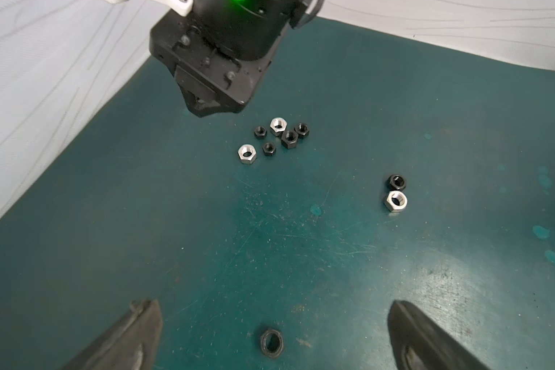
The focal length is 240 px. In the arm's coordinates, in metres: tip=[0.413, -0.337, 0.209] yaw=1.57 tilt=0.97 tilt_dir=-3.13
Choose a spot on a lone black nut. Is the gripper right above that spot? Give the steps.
Lone black nut: at (271, 342)
Where the gripper would land: (276, 318)
Error right in the image ≈ -0.005 m
Error up in the image ≈ -0.022 m
Image right, in the arm's axes = (cos(yaw), sin(yaw)) = (cos(1.57), sin(1.57)) = (0.001, 1.000)
Image up, in the arm's axes = (-sin(yaw), cos(yaw)) = (-1.000, 0.001)
Move = error right × image right + error up × image up = -0.005 × (0.001, 1.000) + (-0.022) × (-1.000, 0.001) = (0.022, -0.005) m
Target = tip + move = (0.413, -0.337) + (0.022, -0.005) = (0.435, -0.342) m
Distance to move = √(0.022² + (-0.005)²) = 0.023 m
Lined up (within 0.02 m)? 0.023 ≥ 0.02, so no
